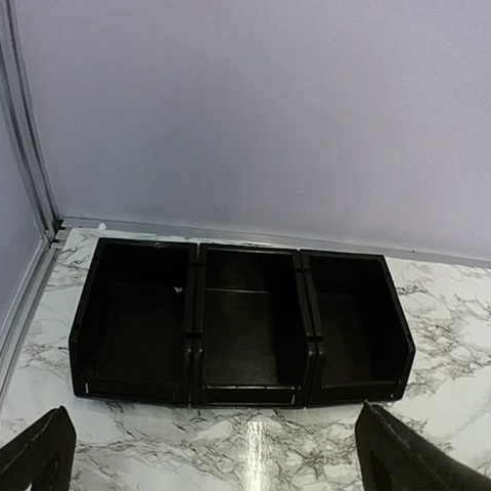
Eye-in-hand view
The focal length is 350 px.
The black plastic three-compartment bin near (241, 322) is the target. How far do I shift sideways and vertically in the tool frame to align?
right by 36 millimetres / down by 171 millimetres
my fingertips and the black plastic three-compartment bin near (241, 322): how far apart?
roughly 337 millimetres
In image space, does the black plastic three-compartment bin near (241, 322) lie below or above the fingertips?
above
